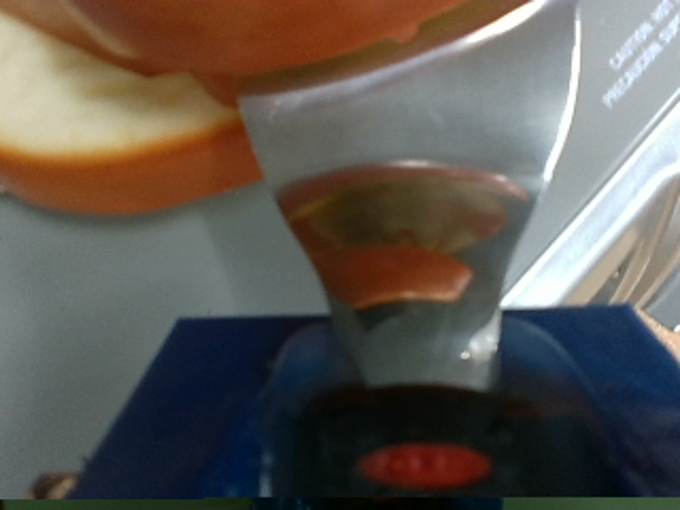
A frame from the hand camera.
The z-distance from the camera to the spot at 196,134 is 0.099 m.
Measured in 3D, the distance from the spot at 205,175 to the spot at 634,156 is 0.095 m.
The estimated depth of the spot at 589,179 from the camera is 0.139 m.
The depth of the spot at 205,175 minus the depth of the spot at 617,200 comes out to -0.033 m.
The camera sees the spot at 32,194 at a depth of 0.107 m.
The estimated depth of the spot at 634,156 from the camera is 0.141 m.
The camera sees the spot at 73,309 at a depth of 0.124 m.
